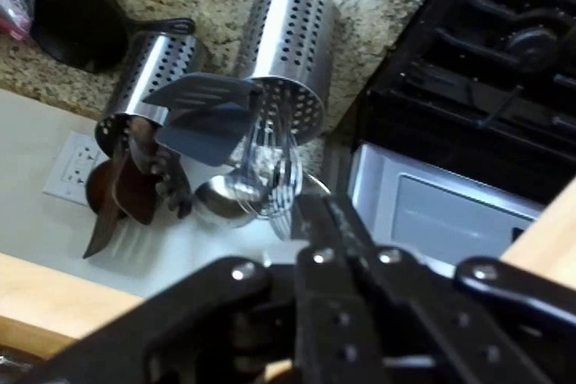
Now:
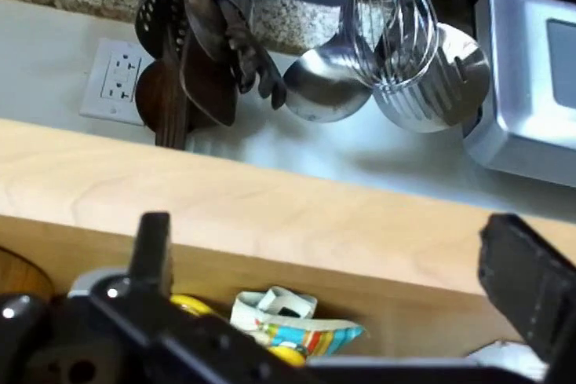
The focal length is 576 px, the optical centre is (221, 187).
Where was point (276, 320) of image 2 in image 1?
hidden
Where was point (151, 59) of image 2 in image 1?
[105, 156]
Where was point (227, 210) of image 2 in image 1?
[83, 314]
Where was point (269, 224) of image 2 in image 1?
hidden
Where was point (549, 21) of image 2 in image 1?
[402, 176]
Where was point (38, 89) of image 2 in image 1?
[13, 167]
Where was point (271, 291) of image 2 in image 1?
hidden
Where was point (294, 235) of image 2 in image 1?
hidden
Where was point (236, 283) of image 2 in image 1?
hidden
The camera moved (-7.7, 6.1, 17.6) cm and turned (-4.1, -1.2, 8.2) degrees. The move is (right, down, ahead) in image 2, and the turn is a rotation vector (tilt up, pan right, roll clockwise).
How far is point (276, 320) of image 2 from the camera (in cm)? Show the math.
Match in image 1: hidden, so can't triangulate
Depth ≈ 25.1 cm
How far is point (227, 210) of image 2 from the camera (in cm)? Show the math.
Match in image 1: (83, 314)
Lens distortion: small
Corrected for the turn = (83, 314) rotated by (4.1, 1.2, -8.2) degrees = (114, 288)
Parallax in x = 114 - 227 = -113 px
Pixels from centre = 114 - 221 = -107 px
Depth = (focal length × move right - pixels from centre × move ahead) / parallax = (576 × (-7.7) - (-107) × 17.6) / (-113) = (-4435.2 - (-1883.2)) / (-113) = -2552 / (-113) = 22.6 cm
